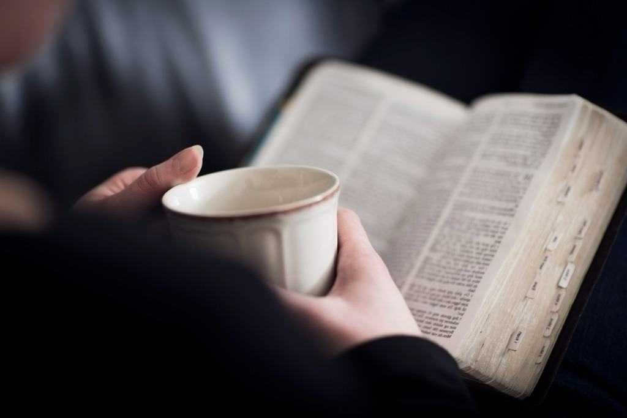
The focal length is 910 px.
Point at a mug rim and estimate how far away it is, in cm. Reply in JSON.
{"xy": [256, 210], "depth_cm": 41.7}
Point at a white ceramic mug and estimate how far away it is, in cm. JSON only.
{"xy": [264, 220], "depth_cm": 42.0}
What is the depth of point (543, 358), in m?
0.541
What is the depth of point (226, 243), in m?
0.428
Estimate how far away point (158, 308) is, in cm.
36.3
